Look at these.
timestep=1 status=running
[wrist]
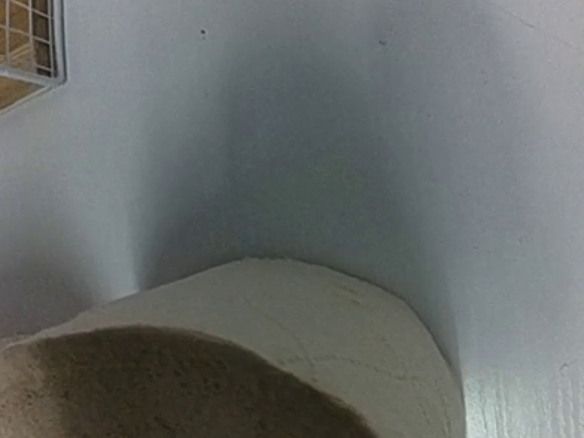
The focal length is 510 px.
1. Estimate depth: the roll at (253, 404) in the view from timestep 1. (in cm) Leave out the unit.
6.1
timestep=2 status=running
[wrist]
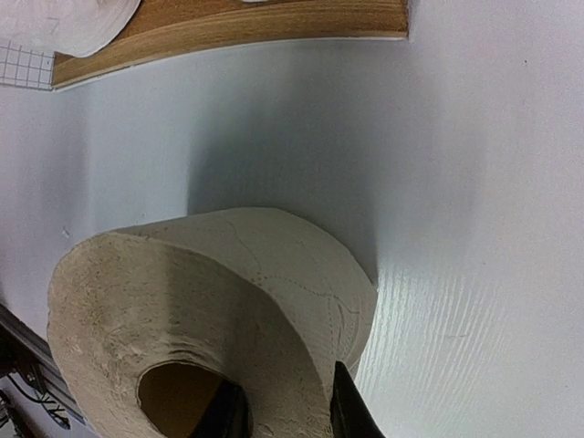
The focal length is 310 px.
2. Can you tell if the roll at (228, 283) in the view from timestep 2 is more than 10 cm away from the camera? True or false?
False.
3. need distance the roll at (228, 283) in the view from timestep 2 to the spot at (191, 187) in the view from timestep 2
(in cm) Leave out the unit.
13.8
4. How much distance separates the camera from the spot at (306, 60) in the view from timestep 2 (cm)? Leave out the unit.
16.0
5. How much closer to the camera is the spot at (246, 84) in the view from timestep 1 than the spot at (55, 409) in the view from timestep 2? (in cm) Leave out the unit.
15.2
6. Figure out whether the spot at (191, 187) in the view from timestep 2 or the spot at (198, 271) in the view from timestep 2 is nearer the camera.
spot at (198, 271) in the view from timestep 2
